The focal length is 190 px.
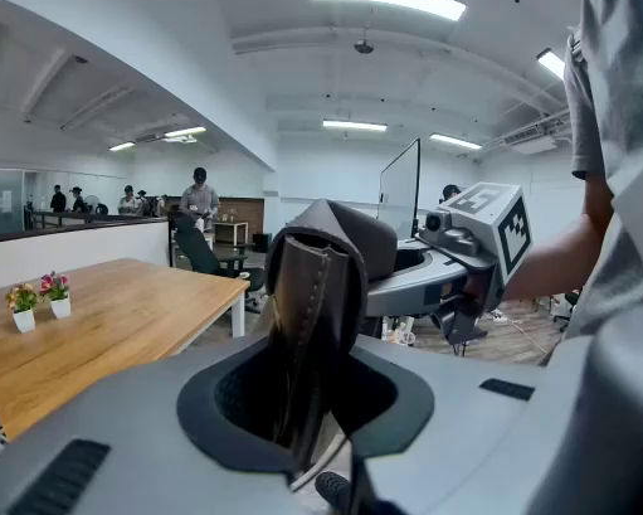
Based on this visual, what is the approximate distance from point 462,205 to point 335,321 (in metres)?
0.197

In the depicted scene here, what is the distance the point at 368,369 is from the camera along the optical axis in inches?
3.17

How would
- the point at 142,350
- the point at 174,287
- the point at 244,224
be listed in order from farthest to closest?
1. the point at 244,224
2. the point at 174,287
3. the point at 142,350

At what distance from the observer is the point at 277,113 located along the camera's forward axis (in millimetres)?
3363

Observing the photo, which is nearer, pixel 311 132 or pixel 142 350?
pixel 142 350

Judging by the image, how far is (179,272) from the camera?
36.30 inches

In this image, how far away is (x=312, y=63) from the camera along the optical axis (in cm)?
209.2

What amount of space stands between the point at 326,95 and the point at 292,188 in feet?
7.780

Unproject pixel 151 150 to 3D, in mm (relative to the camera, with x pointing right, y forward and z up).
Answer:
(-5641, 4213, 3475)

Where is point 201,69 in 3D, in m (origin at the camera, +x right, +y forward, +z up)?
(-1.262, 1.216, 2.035)

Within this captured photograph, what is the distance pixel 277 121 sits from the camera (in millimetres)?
3798

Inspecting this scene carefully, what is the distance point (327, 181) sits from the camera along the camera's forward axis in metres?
4.581

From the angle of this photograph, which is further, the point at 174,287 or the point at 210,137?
the point at 210,137

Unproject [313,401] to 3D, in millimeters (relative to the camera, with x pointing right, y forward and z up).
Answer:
(-2, 86, -73)

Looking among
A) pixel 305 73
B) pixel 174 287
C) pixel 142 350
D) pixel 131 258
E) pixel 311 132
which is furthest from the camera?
pixel 311 132

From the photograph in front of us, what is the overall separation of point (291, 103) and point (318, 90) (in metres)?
0.687

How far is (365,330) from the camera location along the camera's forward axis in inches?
6.07

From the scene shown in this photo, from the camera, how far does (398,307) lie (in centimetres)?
14.7

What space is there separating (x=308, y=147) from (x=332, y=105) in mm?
1369

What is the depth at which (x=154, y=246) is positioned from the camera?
48.88 inches

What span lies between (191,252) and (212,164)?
4.497 meters

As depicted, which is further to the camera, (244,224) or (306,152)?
(244,224)

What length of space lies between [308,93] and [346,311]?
4241 millimetres
